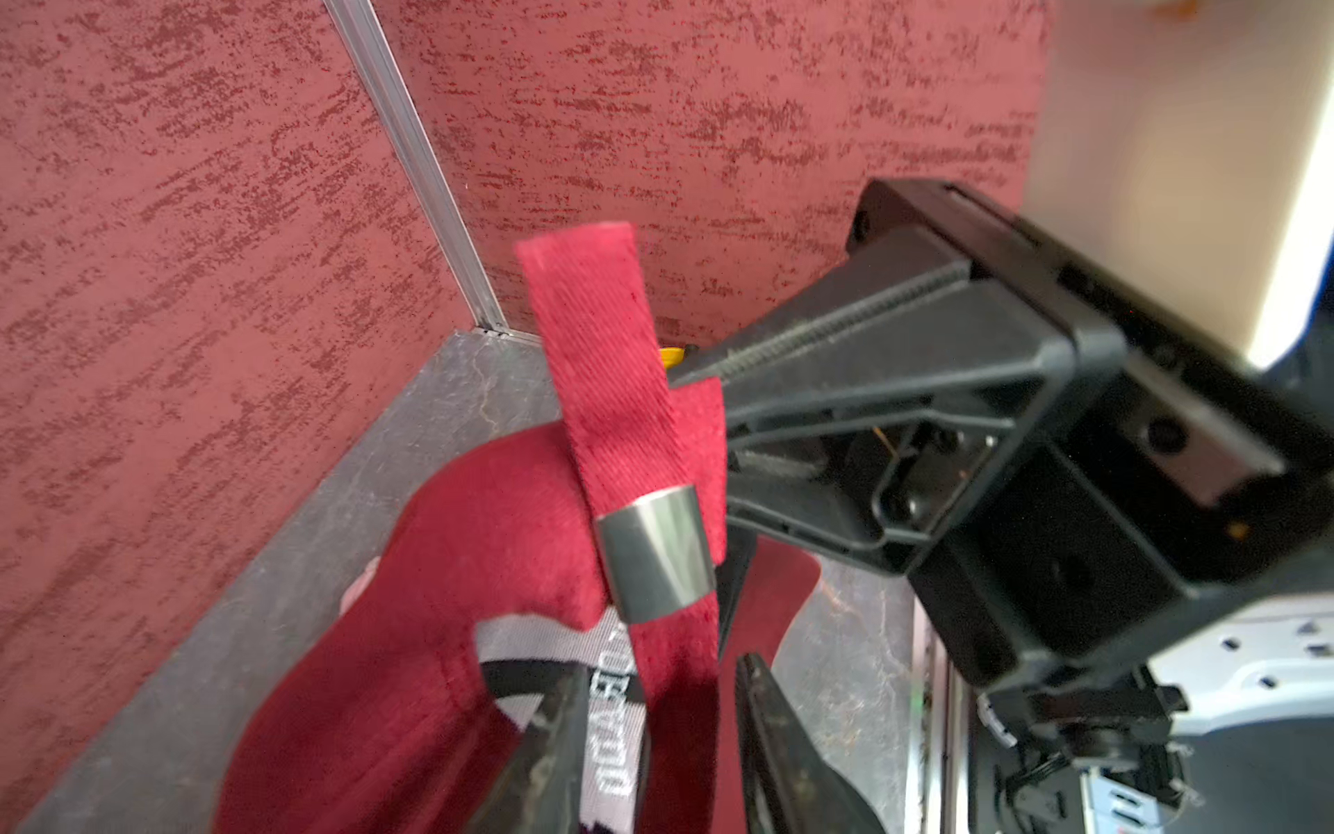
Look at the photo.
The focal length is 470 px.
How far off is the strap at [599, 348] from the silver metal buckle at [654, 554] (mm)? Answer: 33 millimetres.
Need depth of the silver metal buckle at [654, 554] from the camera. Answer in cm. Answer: 7.9 centimetres.
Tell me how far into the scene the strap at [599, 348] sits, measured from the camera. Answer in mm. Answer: 75 millimetres.
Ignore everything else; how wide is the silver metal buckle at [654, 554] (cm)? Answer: 1.8 centimetres.
